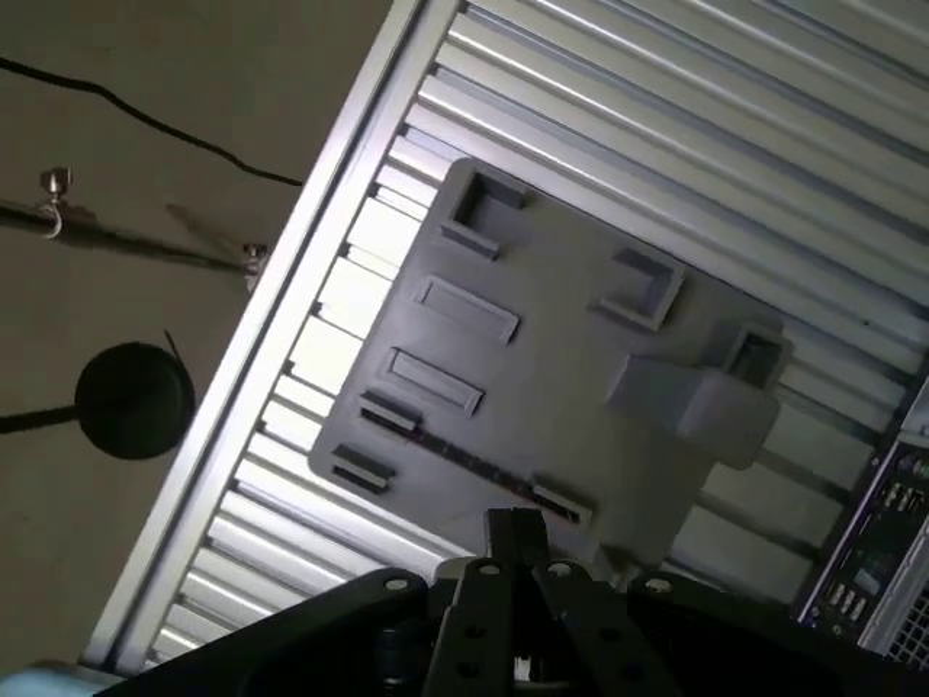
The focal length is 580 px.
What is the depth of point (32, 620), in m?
1.197
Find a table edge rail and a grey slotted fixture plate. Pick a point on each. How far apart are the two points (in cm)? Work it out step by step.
Table edge rail: pixel (292, 305), depth ≈ 34.3 cm
Grey slotted fixture plate: pixel (559, 371), depth ≈ 33.3 cm
Gap across the image ≈ 16.3 cm
Depth gap = 34.3 - 33.3 = 1.0 cm
Total distance = √(gap across the image² + depth gap²) = √(16.3² + 1.0²) = 16.3 cm
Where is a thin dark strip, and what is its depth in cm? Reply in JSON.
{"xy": [462, 459], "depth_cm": 32.7}
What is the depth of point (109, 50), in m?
1.124
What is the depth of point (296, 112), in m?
1.120
